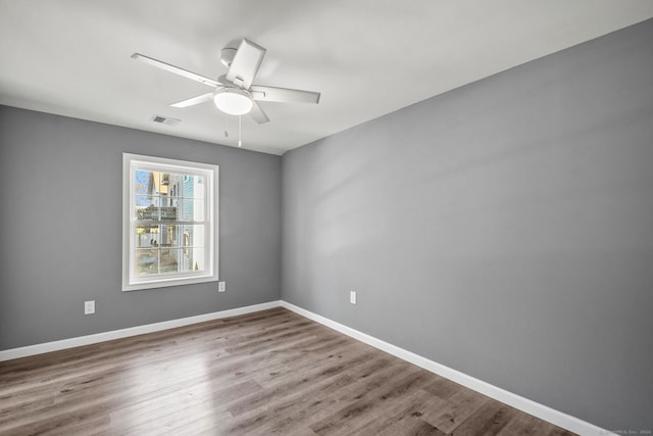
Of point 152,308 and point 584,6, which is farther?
point 152,308

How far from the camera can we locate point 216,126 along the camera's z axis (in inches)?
137

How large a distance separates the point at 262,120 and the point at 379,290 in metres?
2.00

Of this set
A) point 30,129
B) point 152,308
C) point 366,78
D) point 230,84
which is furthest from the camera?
point 152,308

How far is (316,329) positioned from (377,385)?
138 cm

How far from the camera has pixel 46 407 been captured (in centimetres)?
211

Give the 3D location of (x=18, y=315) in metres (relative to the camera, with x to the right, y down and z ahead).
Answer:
(-2.91, 0.92, 2.86)

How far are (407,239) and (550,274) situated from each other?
3.76ft

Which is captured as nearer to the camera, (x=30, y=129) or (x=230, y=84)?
(x=230, y=84)

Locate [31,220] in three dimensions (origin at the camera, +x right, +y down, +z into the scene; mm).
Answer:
(-2854, 20, 2916)

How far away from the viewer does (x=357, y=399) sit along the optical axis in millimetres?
2209

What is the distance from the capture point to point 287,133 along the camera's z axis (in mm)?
3754

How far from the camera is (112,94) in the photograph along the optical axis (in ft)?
8.70

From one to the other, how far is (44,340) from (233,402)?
226cm

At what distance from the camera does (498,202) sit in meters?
2.26

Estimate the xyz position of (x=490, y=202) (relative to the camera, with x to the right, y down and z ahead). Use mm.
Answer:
(1248, -117, 2301)

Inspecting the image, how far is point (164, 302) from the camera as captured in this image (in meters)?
3.68

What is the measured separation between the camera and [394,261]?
3000mm

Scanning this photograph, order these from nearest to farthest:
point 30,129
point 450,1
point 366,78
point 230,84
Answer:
point 450,1
point 230,84
point 366,78
point 30,129

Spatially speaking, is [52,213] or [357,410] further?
[52,213]

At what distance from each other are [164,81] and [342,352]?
290cm

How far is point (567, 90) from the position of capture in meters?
1.95

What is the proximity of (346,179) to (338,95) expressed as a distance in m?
1.10
